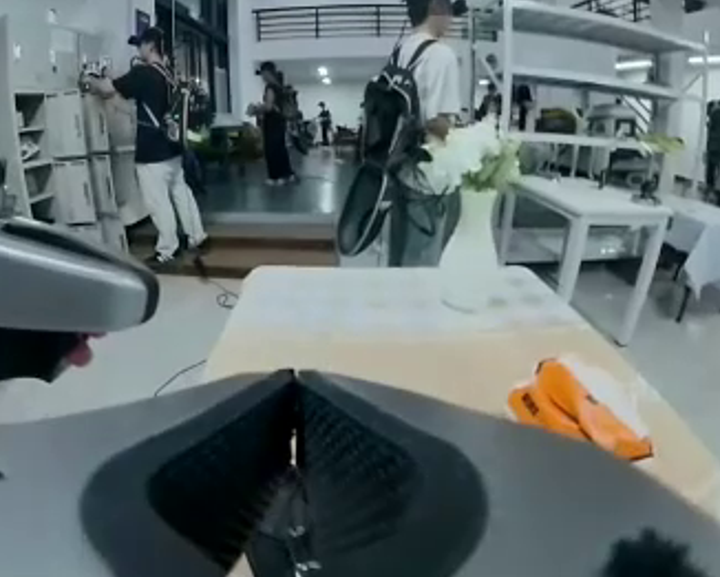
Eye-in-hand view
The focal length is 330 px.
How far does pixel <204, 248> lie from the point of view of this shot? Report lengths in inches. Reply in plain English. The z-distance from the camera to pixel <204, 248> is 91.2 inches.
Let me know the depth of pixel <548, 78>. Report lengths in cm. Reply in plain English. From the lens, pixel <548, 78> is about 182.1 centimeters away.
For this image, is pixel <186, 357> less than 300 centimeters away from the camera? Yes
